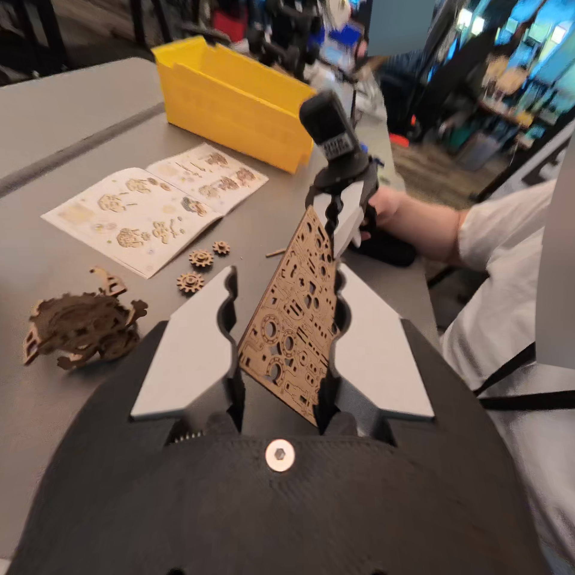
<question>How far apart, point to point, are the grey table at (78, 124) and the spot at (504, 8)? (in mm) Reply in plain English.</question>
<answer>The 3D distance between the grey table at (78, 124) and the spot at (504, 8) comes to 6143 millimetres.</answer>
<question>Which is at less depth: the spot at (445, 139) or the grey table at (78, 124)? Reply in plain English.</question>
<answer>In the comparison between the spot at (445, 139) and the grey table at (78, 124), the closer to the camera is the grey table at (78, 124).</answer>
<question>Please report the distance between the lens and the spot at (420, 302). (in mm) Reply in plain English.</question>
<answer>The camera sees the spot at (420, 302) at a depth of 392 millimetres.</answer>
<question>Tell me the distance from the camera to the spot at (499, 159). (in mm) Reply in plain English.</question>
<answer>Along the camera's viewing axis, the spot at (499, 159) is 4518 millimetres out.</answer>
<question>Tell me how far into the scene the spot at (504, 8) sits, measured from the camera. (in mm) Reply in plain English.</question>
<answer>The distance between the camera and the spot at (504, 8) comes out to 3571 millimetres.</answer>
<question>Between the spot at (420, 302) and the spot at (346, 10), how far is it? (in mm) Reply in plain English.</question>
<answer>In the real scene, the spot at (346, 10) and the spot at (420, 302) are separated by 2283 millimetres, point to point.</answer>
<question>Distance of the spot at (346, 10) from the lens? (in mm) Reply in plain English.</question>
<answer>The distance between the camera and the spot at (346, 10) comes out to 1637 millimetres.</answer>
